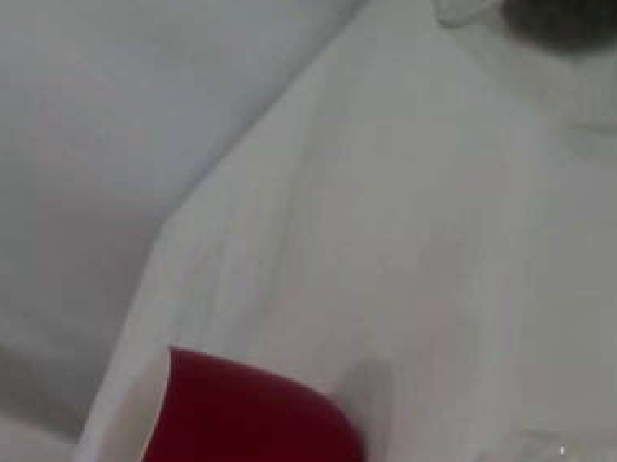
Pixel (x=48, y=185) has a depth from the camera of 39.7 in.
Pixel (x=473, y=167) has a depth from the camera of 16.6 in.
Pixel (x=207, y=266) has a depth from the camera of 30.7 in.
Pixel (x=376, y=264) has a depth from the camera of 18.6 in.
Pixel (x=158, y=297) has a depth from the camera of 35.3 in.
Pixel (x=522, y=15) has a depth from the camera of 11.0 in.
